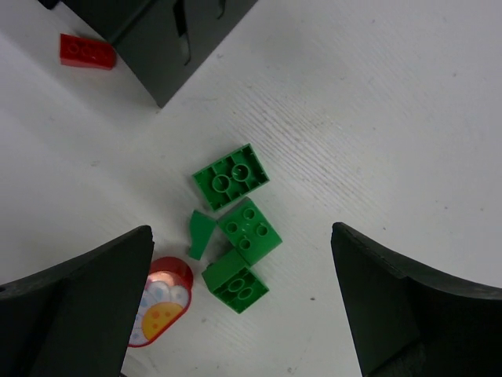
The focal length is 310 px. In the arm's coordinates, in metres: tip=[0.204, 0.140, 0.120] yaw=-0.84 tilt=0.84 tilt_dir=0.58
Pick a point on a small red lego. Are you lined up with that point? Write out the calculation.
Small red lego: pixel (84, 53)
Where the gripper would land, going straight down: (227, 211)
Offset right in the image ≈ -0.097 m
Offset up in the image ≈ 0.112 m
Image right, in the arm's axes = (cos(yaw), sin(yaw)) = (cos(-0.84), sin(-0.84)) = (0.667, -0.745)
Image up, in the arm's axes = (-sin(yaw), cos(yaw)) = (0.745, 0.667)
Move = offset right * image right + offset up * image up = -0.097 * (0.667, -0.745) + 0.112 * (0.745, 0.667) = (0.019, 0.147) m
Goal = tip + move = (0.204, 0.140) + (0.019, 0.147) = (0.223, 0.287) m
Distance to move = sqrt(0.019^2 + 0.147^2) = 0.148 m
Lined up (within 0.02 m)? 0.148 >= 0.02, so no
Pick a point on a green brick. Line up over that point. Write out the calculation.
Green brick: pixel (238, 173)
Where the gripper would land, going straight down: (227, 211)
Offset right in the image ≈ 0.008 m
Offset up in the image ≈ 0.028 m
Image right, in the arm's axes = (cos(yaw), sin(yaw)) = (cos(-0.84), sin(-0.84)) = (0.667, -0.745)
Image up, in the arm's axes = (-sin(yaw), cos(yaw)) = (0.745, 0.667)
Move = offset right * image right + offset up * image up = 0.008 * (0.667, -0.745) + 0.028 * (0.745, 0.667) = (0.026, 0.013) m
Goal = tip + move = (0.204, 0.140) + (0.026, 0.013) = (0.230, 0.153) m
Distance to move = sqrt(0.026^2 + 0.013^2) = 0.029 m
Lined up already (within 0.02 m)? 0.029 >= 0.02, so no
